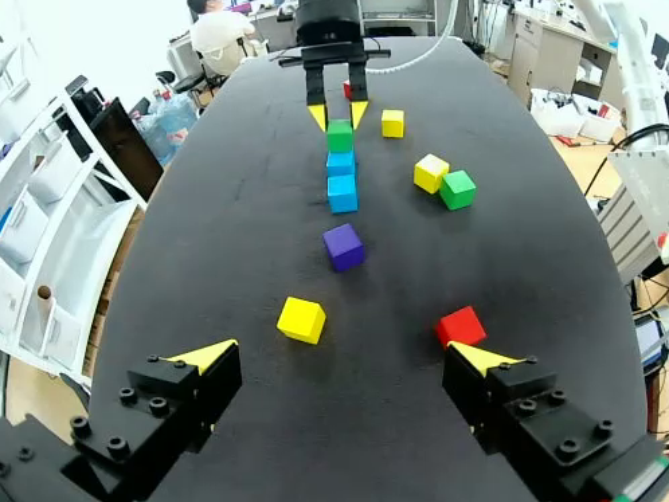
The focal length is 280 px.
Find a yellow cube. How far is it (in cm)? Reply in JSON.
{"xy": [302, 317], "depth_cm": 23.1}
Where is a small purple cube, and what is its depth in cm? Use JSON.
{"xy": [344, 246], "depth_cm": 26.5}
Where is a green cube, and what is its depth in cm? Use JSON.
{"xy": [457, 189], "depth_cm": 28.5}
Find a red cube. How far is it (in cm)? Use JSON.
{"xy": [460, 326], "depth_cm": 20.8}
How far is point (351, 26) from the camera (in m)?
0.23
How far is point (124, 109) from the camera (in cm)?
124.6
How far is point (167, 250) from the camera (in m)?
0.33
